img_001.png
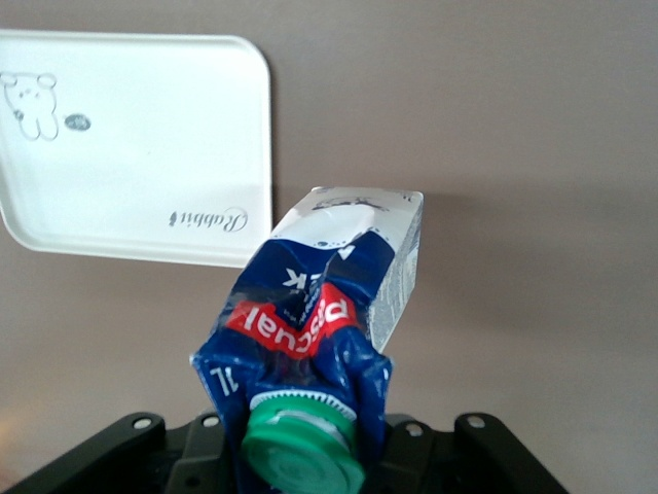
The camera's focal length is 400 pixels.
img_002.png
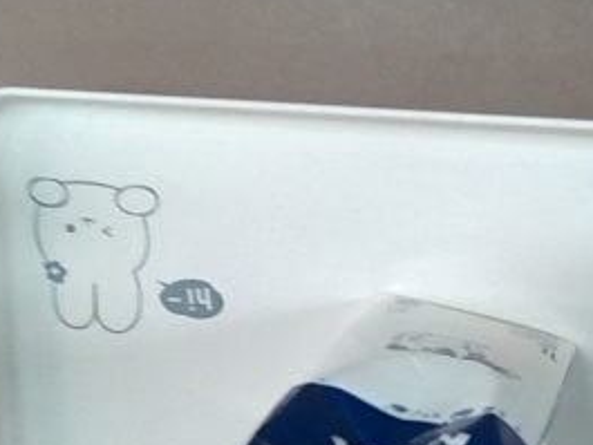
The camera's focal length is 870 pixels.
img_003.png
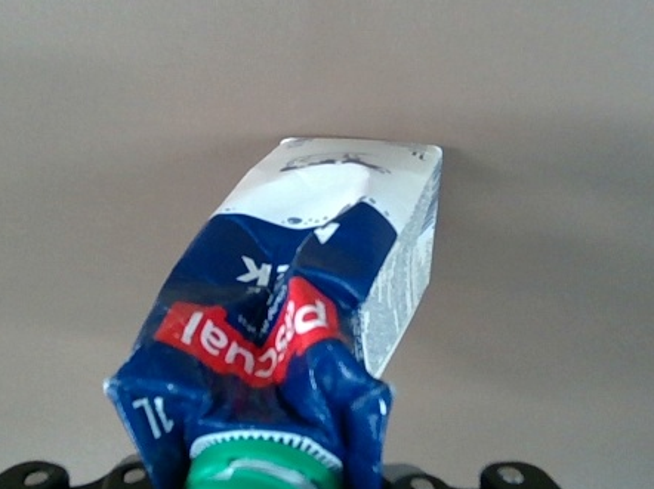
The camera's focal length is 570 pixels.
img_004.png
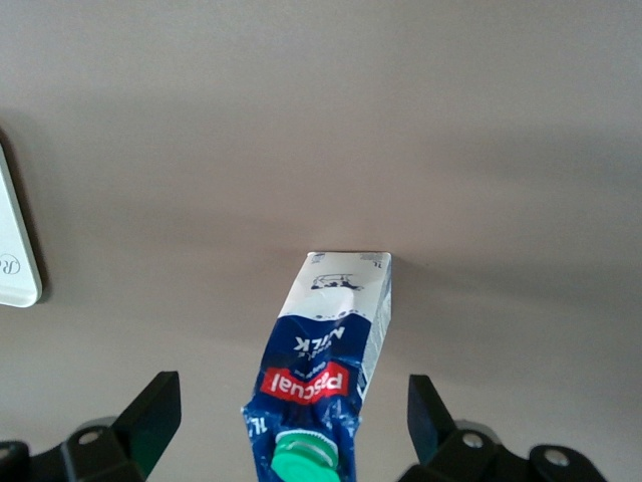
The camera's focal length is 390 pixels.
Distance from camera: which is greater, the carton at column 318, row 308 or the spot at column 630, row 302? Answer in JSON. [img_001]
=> {"result": "spot at column 630, row 302"}
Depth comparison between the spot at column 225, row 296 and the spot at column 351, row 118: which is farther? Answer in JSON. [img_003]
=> {"result": "spot at column 351, row 118"}
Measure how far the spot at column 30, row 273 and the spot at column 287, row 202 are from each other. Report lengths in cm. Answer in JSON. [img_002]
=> {"result_cm": 12.5}
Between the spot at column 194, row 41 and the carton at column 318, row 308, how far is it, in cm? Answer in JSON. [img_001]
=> {"result_cm": 34.4}
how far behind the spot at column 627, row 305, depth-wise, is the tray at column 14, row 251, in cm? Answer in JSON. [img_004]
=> {"result_cm": 12.0}
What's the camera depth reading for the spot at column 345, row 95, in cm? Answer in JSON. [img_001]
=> {"result_cm": 36.1}
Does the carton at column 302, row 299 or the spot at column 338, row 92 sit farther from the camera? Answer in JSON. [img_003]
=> {"result": "spot at column 338, row 92"}
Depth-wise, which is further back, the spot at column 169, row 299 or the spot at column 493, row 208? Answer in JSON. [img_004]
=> {"result": "spot at column 169, row 299"}
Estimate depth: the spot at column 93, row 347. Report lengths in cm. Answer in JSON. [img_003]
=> {"result_cm": 33.9}
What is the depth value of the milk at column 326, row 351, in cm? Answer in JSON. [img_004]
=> {"result_cm": 21.7}
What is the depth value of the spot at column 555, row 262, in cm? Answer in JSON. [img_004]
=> {"result_cm": 31.3}
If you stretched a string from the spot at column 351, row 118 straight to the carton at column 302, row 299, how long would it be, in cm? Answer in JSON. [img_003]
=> {"result_cm": 17.7}
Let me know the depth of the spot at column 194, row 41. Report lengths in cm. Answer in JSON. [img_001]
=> {"result_cm": 35.9}
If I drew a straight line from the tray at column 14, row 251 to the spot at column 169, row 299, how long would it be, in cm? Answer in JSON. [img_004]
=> {"result_cm": 19.2}
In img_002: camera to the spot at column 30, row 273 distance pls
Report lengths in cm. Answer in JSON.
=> {"result_cm": 38.6}
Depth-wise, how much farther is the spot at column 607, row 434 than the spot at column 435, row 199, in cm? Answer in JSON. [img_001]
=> {"result_cm": 7.5}
